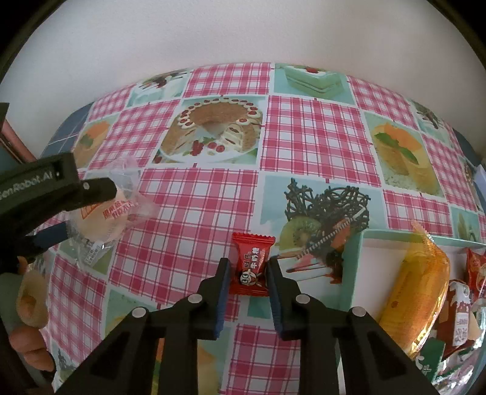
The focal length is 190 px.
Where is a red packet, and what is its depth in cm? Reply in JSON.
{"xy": [248, 280], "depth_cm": 11.2}
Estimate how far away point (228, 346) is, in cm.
10.5
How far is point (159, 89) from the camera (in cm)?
22.7
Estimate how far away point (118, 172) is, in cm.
17.9
